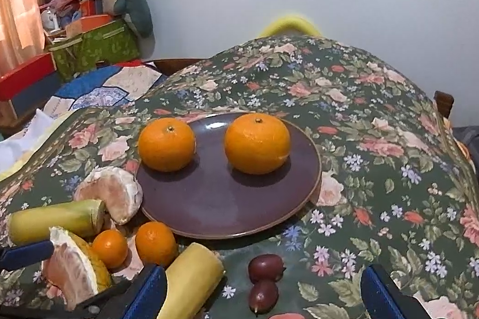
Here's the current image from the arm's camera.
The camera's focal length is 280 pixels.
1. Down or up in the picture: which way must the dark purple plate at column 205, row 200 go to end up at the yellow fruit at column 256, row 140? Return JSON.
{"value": "up"}
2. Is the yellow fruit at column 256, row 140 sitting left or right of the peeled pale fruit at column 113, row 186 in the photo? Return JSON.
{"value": "right"}
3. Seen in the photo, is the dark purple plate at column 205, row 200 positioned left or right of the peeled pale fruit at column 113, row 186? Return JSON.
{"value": "right"}
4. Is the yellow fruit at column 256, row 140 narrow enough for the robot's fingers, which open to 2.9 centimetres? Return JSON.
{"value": false}
